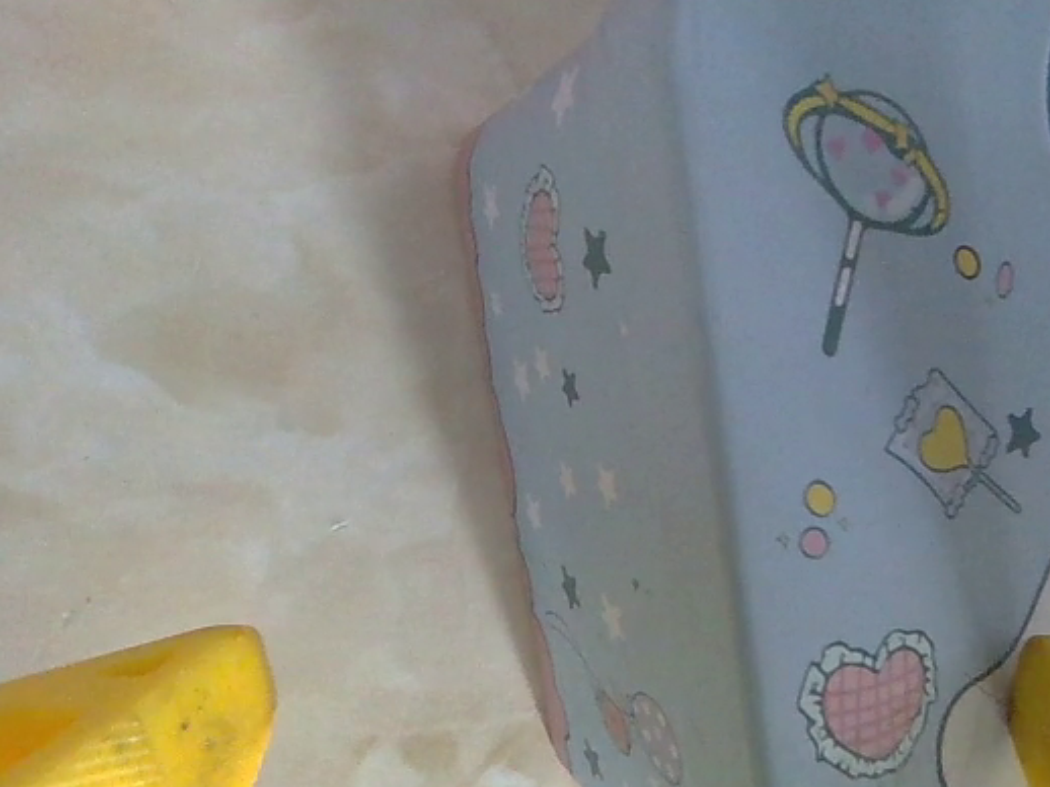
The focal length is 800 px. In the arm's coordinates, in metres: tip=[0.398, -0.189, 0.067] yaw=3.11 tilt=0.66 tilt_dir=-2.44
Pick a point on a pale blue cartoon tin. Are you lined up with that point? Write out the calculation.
Pale blue cartoon tin: pixel (911, 295)
Going straight down, the gripper lands at: (639, 673)
Offset right in the image: about 0.018 m
Offset up in the image: about 0.044 m
Image right, in the arm's axes = (cos(yaw), sin(yaw)) = (cos(3.11), sin(3.11)) = (-1.000, 0.032)
Image up, in the arm's axes = (-sin(yaw), cos(yaw)) = (-0.032, -1.000)
Move = offset right * image right + offset up * image up = 0.018 * (-1.000, 0.032) + 0.044 * (-0.032, -1.000) = (-0.019, -0.043) m
New position = tip + move = (0.398, -0.189) + (-0.019, -0.043) = (0.379, -0.232) m
Length of the move = sqrt((-0.019)^2 + (-0.043)^2) = 0.047 m
Lined up (within 0.02 m)? 0.047 >= 0.02, so no
